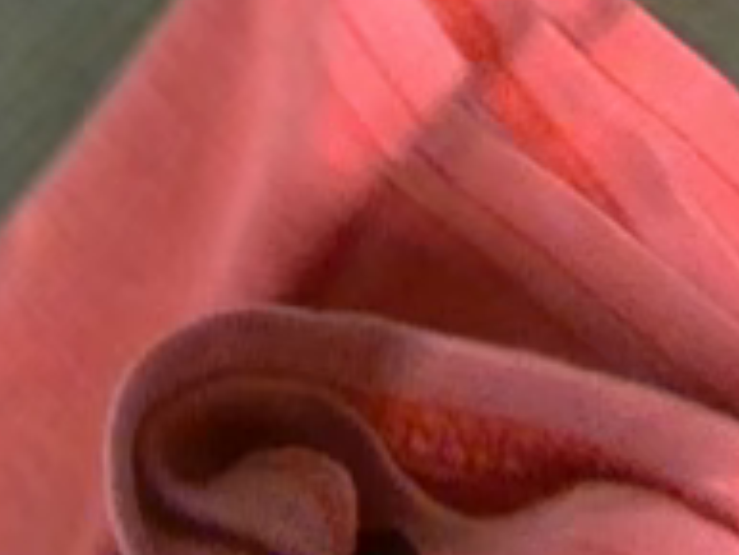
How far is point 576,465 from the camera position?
0.486 ft

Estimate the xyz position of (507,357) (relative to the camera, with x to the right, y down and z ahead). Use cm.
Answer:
(1.6, 0.9, 14.9)

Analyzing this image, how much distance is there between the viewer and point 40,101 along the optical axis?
8.15 inches

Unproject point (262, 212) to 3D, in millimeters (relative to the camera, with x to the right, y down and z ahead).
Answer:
(-15, -9, 170)

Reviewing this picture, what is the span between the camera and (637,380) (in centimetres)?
15.0

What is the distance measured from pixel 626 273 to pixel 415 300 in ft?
0.094

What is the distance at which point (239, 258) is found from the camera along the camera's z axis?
17.1 centimetres

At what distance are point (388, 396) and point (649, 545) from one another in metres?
0.034

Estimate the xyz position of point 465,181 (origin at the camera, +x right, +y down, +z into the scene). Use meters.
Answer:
(0.012, -0.012, 0.157)

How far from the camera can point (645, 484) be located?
14.6cm

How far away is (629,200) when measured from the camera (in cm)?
14.9

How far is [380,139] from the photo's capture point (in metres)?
0.161

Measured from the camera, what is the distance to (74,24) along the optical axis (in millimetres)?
203

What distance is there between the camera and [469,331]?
0.160m
